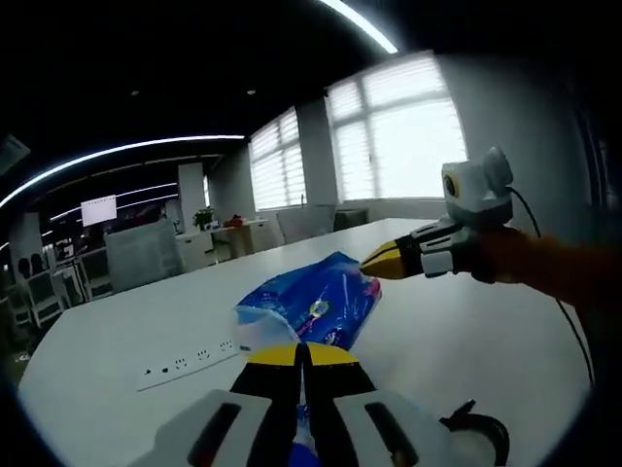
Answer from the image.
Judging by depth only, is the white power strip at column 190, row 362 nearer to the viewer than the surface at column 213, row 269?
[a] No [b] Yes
[b] Yes
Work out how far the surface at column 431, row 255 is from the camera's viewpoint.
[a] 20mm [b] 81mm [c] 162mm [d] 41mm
[c] 162mm
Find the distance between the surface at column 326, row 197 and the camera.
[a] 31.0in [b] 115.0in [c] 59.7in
[b] 115.0in
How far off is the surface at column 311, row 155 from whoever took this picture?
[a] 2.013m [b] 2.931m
[b] 2.931m
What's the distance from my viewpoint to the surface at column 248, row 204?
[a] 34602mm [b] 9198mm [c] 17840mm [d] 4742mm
[d] 4742mm
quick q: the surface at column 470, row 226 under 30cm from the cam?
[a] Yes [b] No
[a] Yes
